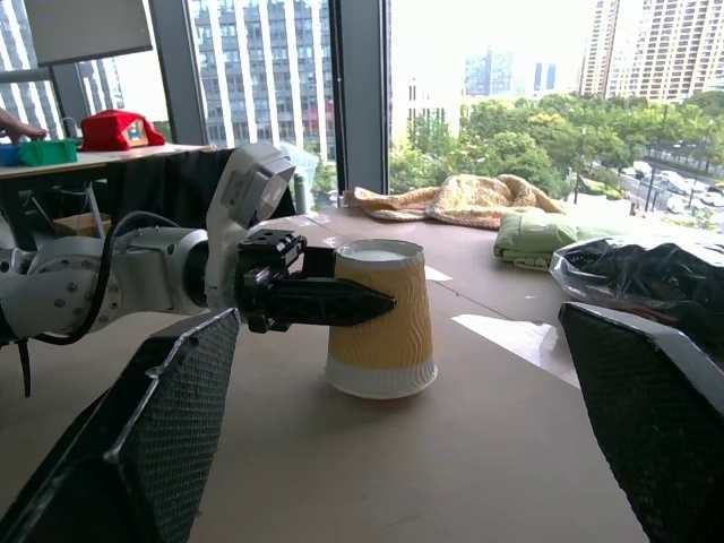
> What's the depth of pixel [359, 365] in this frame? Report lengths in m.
0.278 m
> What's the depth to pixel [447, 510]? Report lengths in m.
0.210 m
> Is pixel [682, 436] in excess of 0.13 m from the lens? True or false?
false
